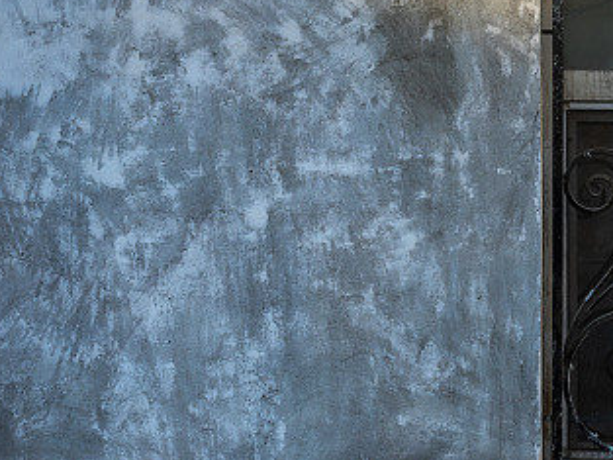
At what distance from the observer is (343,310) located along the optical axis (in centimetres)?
259

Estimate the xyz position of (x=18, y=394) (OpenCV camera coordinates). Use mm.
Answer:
(-627, 361, 2697)

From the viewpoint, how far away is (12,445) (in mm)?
2700

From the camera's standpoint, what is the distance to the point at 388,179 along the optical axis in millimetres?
2568

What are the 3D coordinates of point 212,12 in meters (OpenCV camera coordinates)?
(-0.20, -0.48, 2.61)

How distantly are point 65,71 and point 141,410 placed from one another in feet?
2.52

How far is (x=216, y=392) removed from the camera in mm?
2638

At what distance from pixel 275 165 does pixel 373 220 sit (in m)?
0.25

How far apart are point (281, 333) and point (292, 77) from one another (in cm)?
57

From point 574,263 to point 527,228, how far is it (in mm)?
218

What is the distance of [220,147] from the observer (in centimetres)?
262

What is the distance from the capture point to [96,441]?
268cm

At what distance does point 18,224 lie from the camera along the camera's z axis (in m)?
2.69

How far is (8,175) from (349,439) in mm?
956

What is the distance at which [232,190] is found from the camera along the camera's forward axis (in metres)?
2.62

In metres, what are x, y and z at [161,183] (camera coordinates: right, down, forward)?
(-0.32, -0.11, 2.64)

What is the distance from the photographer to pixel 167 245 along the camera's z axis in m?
2.64

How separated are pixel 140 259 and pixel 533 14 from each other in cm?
102
